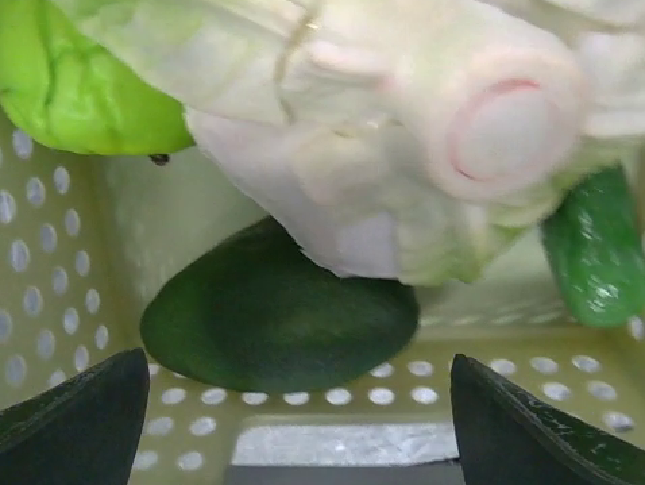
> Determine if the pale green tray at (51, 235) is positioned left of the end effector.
Yes
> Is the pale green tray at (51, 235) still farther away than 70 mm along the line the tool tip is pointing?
No
